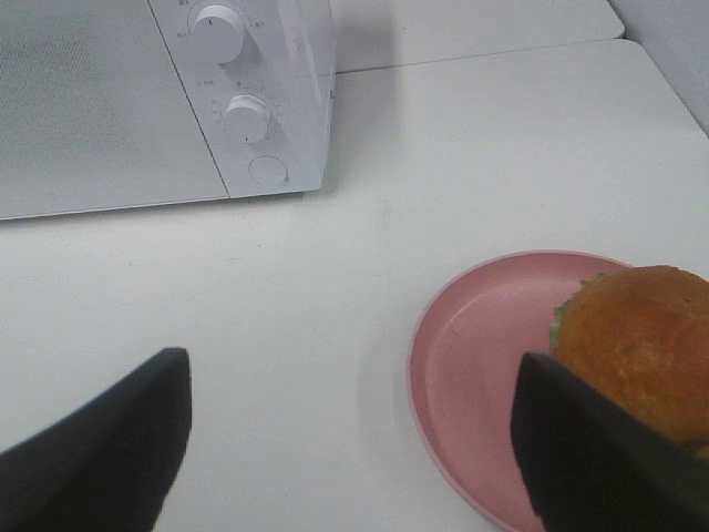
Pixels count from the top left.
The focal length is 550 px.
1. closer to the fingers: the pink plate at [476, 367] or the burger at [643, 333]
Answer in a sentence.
The hand is nearer to either the pink plate at [476, 367] or the burger at [643, 333], and that one is the burger.
